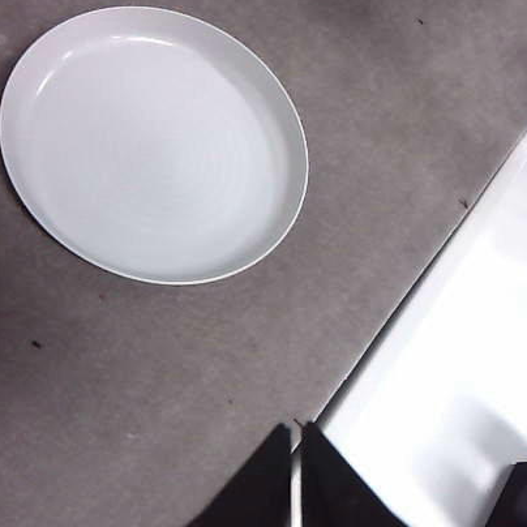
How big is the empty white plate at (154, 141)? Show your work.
Physical size ≈ 18.7 cm
Edge pixels: (21, 57), (286, 234)
Apparent size = √((286 − 21)² + (234 − 57)²) = 319 px
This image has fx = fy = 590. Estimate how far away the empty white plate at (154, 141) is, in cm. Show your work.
Distance from the camera = focal length × physical size ÷ apparent size = 590 × 18.7 ÷ 319 = 34.6 cm
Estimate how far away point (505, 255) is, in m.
0.464
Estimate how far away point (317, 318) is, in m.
0.393
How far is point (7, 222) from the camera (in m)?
0.338
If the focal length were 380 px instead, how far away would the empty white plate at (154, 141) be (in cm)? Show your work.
Distance from the camera = focal length × physical size ÷ apparent size = 380 × 18.7 ÷ 319 = 22.3 cm
